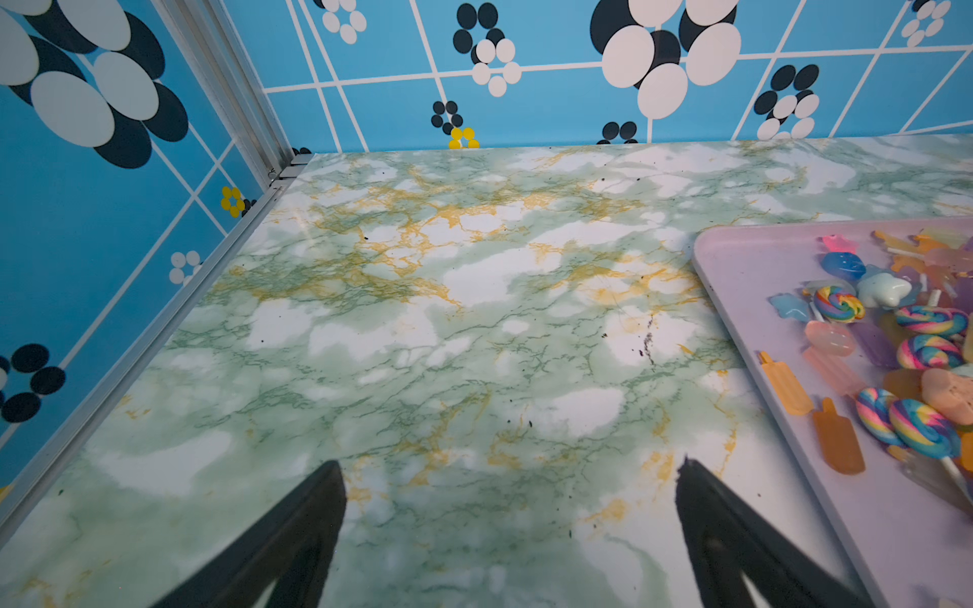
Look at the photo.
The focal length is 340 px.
### how much sideways and how much vertical for the gripper to target the lilac tray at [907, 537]
(Unit: inches)
The planar move that aligns the end effector with the lilac tray is 6.9 in to the right and 2.8 in down.

### How much approach distance remains between the fingertips and the lilac tray (inches)?
The forward offset of the lilac tray from the gripper's fingertips along the approach axis is 0.9 in.

